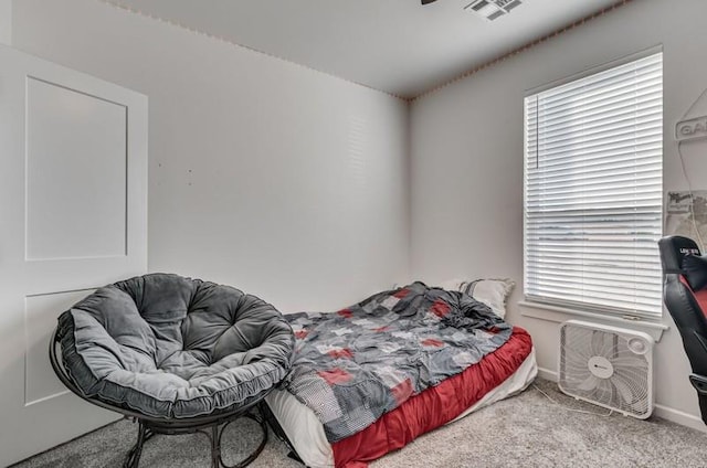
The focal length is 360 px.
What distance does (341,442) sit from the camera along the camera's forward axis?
1.55 m

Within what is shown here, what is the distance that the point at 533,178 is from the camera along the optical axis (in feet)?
9.04

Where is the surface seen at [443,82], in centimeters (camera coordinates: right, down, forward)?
(84, -142, 335)

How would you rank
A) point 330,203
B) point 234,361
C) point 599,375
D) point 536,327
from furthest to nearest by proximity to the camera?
point 330,203 → point 536,327 → point 599,375 → point 234,361

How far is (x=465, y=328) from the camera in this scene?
2.56m

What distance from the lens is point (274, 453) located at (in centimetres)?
173

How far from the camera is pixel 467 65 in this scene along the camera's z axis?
9.97 feet

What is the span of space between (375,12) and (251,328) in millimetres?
2049

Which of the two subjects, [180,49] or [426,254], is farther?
[426,254]

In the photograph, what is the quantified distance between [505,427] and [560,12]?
2.54m

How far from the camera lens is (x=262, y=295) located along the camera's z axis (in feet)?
9.17

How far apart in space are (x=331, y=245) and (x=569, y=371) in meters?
1.98

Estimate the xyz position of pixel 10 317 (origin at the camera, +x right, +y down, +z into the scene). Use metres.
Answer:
(-1.56, 0.38, 1.63)

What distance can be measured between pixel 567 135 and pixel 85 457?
3.40 metres

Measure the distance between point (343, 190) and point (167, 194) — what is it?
4.80ft

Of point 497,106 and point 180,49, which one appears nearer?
point 180,49

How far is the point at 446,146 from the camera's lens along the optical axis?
3391 mm

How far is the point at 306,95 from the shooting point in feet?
9.95

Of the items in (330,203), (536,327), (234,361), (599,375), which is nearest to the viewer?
(234,361)

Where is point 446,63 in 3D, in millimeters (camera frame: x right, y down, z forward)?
(777, -1421, 2994)

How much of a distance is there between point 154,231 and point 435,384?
1.93 m

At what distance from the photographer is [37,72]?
1.72 m

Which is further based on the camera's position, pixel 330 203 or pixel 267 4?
pixel 330 203
